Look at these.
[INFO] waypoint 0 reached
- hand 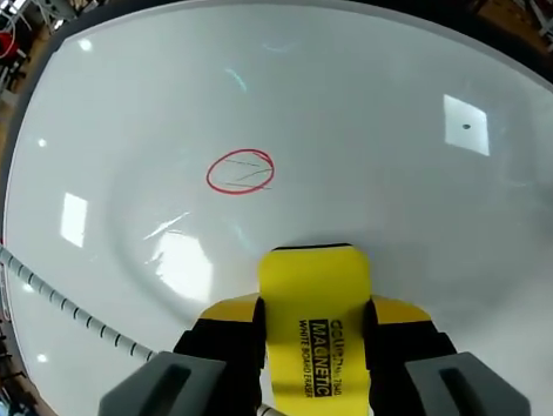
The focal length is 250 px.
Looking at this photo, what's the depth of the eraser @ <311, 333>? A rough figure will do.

approx. 4 inches

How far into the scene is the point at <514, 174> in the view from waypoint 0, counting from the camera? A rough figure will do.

approx. 4 inches

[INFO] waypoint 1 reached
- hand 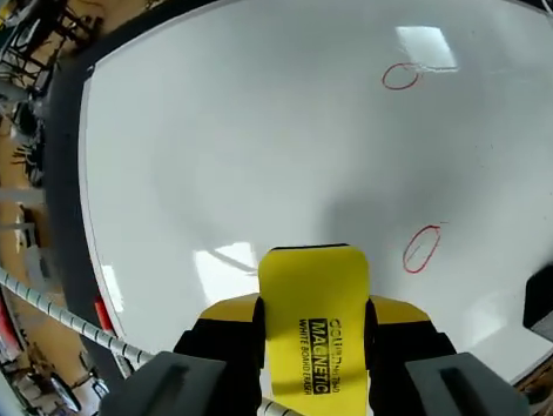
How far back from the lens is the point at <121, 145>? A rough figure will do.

approx. 9 inches

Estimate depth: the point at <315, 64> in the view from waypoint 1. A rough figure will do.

approx. 8 inches

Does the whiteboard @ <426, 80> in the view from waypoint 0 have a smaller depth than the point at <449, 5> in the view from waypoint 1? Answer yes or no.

yes

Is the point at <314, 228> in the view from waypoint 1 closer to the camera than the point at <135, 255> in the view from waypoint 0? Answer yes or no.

no

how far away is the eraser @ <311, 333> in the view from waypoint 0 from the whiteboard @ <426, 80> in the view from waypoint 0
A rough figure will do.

approx. 7 inches

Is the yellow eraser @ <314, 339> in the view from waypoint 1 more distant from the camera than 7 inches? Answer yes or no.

no

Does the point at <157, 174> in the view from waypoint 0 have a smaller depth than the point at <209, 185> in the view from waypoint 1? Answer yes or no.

yes

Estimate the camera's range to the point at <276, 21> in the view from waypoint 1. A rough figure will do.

approx. 8 inches

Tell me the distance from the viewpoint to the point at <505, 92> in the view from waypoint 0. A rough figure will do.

approx. 5 inches

